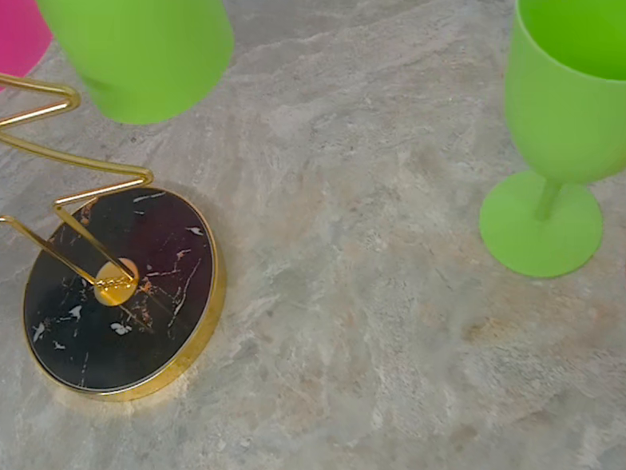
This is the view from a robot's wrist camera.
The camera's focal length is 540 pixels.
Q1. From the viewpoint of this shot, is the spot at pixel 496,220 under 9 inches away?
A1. No.

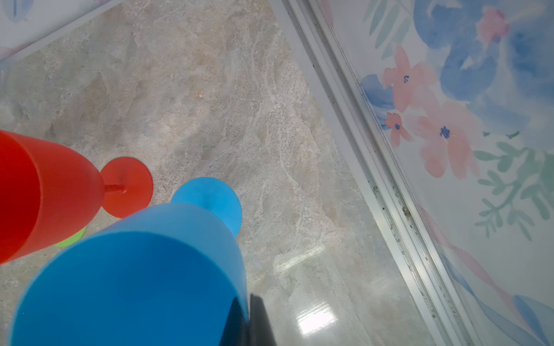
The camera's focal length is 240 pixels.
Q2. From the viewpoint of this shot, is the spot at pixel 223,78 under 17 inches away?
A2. Yes.

